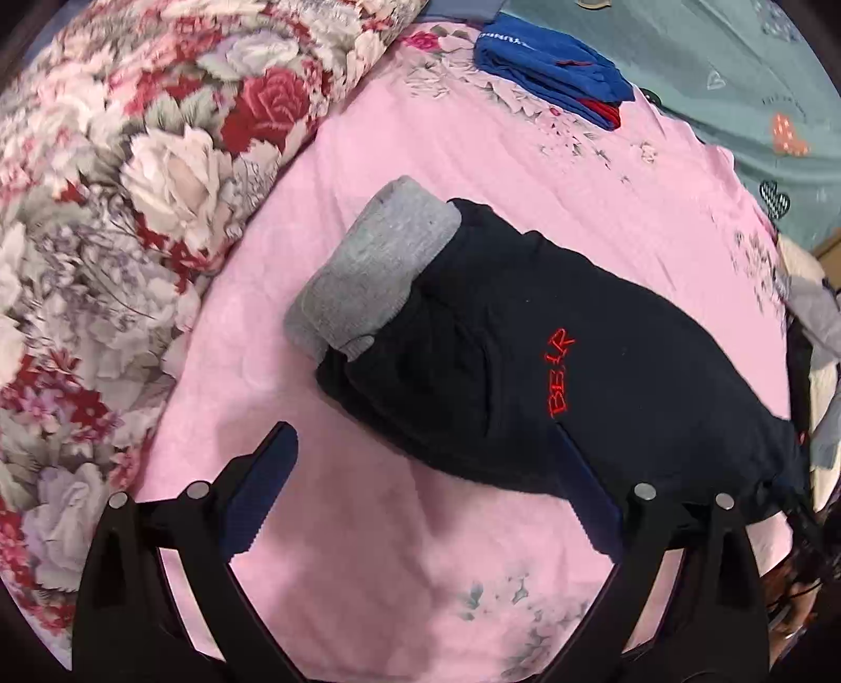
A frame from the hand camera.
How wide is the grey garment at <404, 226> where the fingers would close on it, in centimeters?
3.9 centimeters
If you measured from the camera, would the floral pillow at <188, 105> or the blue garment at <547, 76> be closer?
The floral pillow
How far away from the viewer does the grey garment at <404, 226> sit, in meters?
0.142 meters
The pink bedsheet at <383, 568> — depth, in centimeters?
13.0 centimeters
